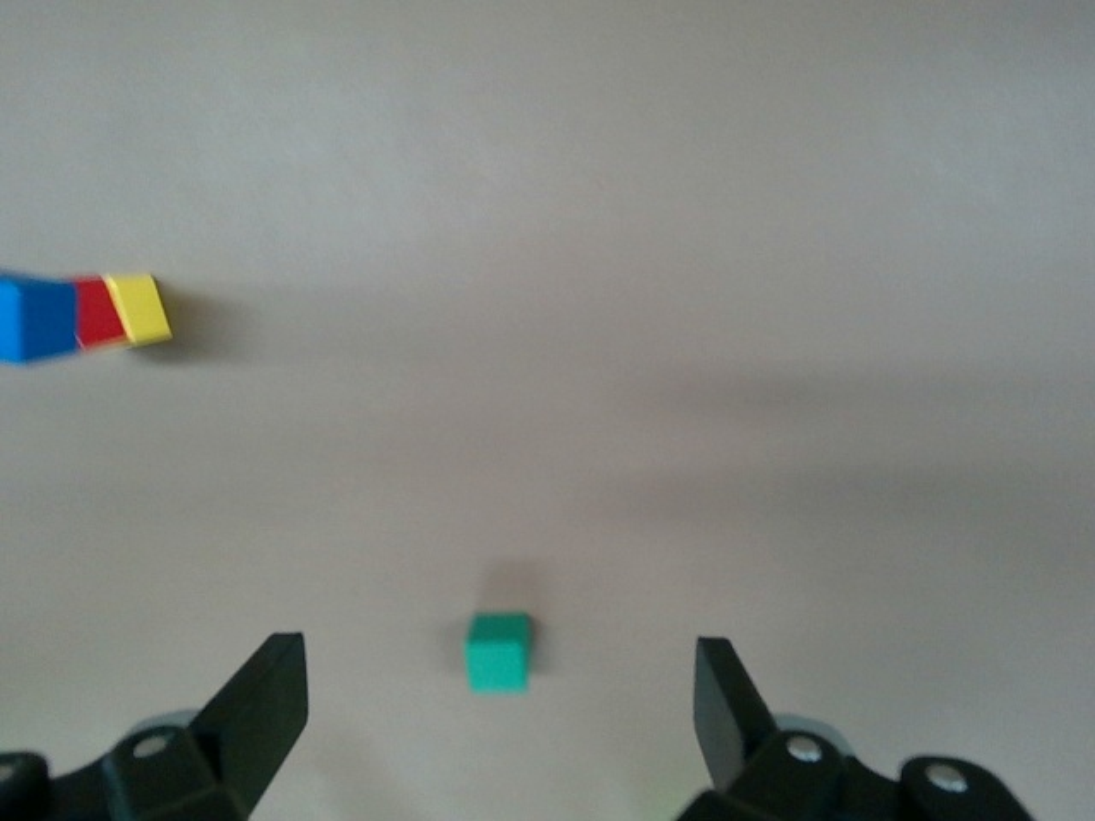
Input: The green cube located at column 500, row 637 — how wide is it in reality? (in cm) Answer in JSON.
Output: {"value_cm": 5.3}
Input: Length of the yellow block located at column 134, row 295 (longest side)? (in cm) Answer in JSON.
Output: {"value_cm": 5.4}
